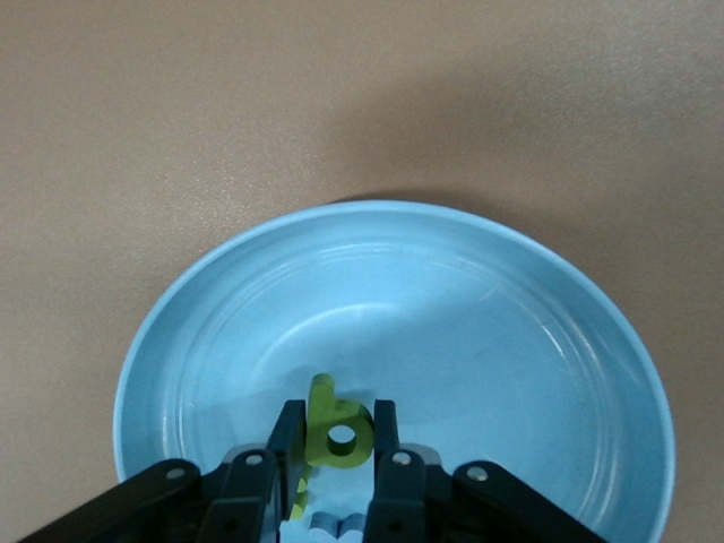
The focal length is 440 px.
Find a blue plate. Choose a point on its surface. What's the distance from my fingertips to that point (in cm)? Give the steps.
Where the fingertips would meet: at (338, 442), depth ≈ 16.4 cm
Blue plate: at (431, 308), depth ≈ 16.3 cm
Ahead = object depth − fingertip depth = 16.3 − 16.4 = -0.1 cm
Right of the fingertips ≈ 3.5 cm
Down from the fingertips ≈ -5.0 cm
Total distance = √(ahead² + right² + down²) = √((-0.1)² + 3.5² + (-5.0)²) = 6.1 cm
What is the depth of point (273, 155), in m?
0.160
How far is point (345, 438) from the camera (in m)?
0.156
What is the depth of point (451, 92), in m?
0.151
